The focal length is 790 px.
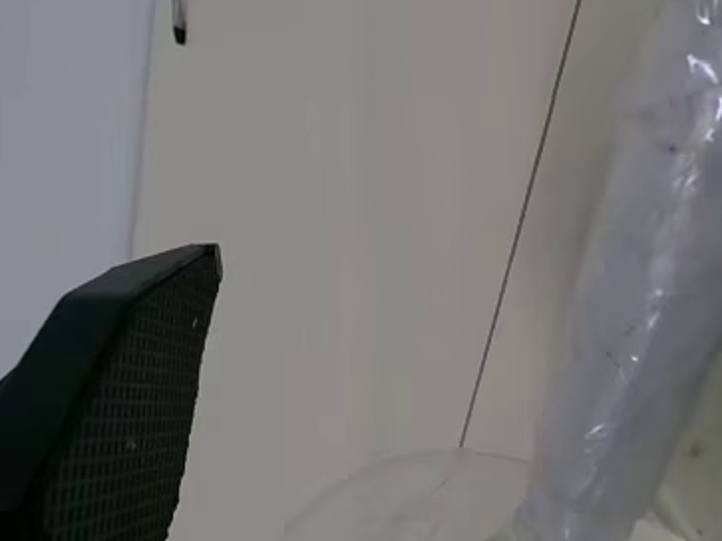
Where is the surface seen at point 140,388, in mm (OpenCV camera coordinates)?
(-20, 11, 76)

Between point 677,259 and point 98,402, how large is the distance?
0.199 feet

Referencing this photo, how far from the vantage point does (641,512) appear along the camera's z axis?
0.363ft

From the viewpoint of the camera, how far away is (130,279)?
3.32 inches

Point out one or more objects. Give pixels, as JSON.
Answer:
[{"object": "clear wine glass", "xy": [669, 233]}]

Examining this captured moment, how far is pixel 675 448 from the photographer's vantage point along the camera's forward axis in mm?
104

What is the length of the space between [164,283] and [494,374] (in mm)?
106

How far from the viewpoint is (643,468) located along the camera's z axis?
106 millimetres

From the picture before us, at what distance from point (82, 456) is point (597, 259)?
2.50 inches

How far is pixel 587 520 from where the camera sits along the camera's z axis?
112mm

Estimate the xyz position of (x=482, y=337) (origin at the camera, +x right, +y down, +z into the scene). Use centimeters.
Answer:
(2.7, 1.4, 17.9)

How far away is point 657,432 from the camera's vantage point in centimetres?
10.1

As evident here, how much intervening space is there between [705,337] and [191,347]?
57 mm

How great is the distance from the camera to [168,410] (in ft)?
0.275

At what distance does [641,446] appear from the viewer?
0.103 meters
